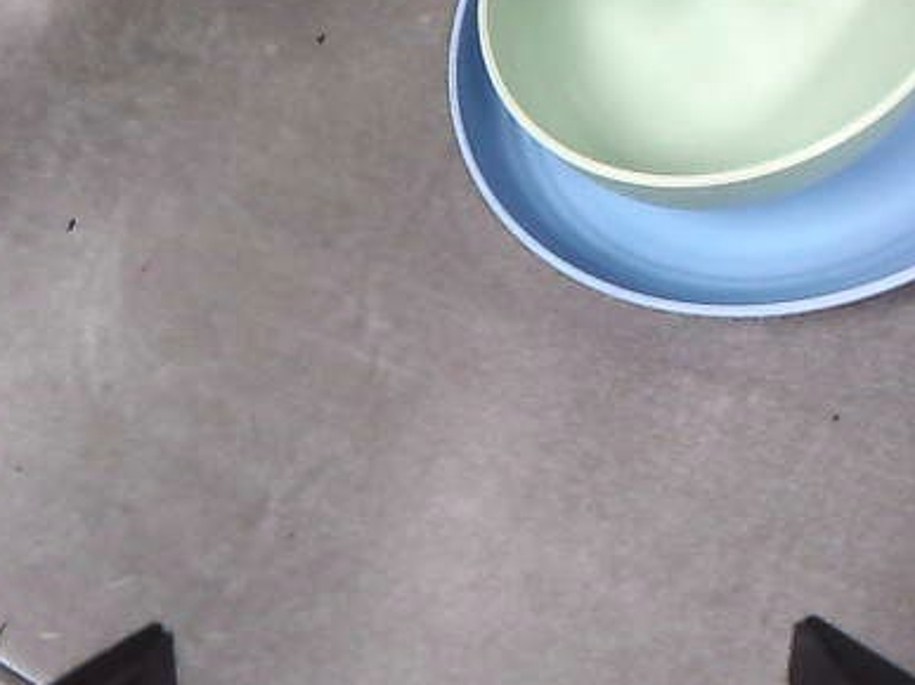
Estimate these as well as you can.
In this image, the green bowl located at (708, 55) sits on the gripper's right.
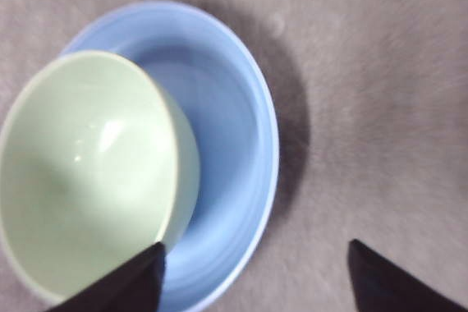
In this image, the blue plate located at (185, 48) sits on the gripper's left.
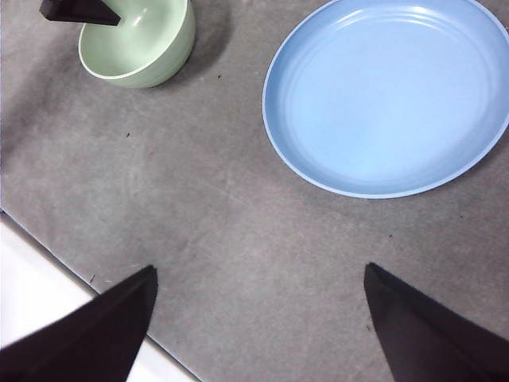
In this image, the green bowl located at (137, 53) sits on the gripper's left.
